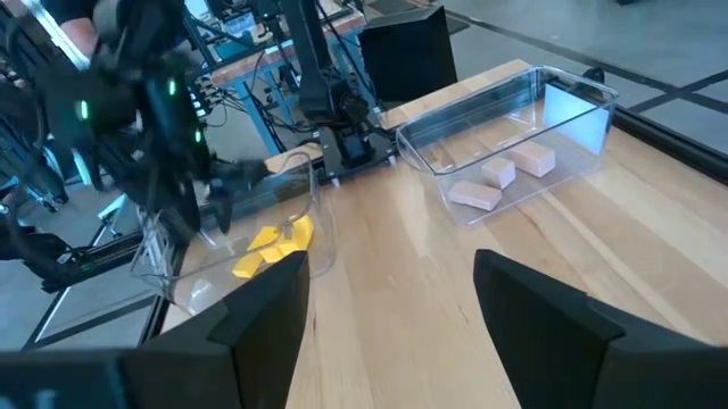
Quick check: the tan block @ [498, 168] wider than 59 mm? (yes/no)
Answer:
No.
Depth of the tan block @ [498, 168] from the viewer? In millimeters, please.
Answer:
Relative to the camera, the tan block @ [498, 168] sits at a depth of 482 mm.
